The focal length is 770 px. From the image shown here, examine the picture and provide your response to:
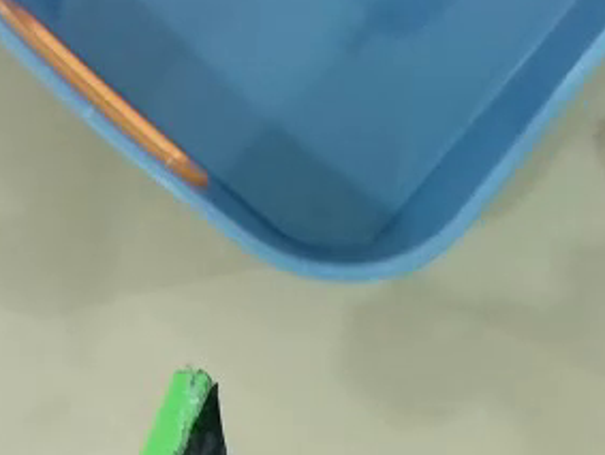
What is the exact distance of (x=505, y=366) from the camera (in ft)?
0.903

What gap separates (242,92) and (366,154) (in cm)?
4.8

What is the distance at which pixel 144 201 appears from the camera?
0.275 metres

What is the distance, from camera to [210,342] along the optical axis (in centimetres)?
27.4

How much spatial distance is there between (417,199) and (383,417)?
0.083m

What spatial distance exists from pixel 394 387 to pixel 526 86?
117mm

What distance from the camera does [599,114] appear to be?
0.919 ft

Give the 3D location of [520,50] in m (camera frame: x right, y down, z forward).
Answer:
(0.078, -0.064, 0.267)

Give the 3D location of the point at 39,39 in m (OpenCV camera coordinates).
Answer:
(-0.079, -0.054, 0.216)

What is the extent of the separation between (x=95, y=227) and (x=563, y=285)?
6.83 inches

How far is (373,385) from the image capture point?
274 millimetres

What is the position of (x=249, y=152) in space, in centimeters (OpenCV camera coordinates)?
(-1.9, -2.5, 26.4)

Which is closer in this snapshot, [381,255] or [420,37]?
[381,255]

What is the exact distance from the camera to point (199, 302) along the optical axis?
274mm

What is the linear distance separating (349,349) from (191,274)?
0.204 ft

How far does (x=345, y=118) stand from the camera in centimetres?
26.5

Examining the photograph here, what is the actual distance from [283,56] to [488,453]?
0.533 feet

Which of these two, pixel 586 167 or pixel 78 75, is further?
pixel 586 167

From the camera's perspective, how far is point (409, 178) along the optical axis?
26.2cm

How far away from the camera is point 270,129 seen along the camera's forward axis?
0.868ft
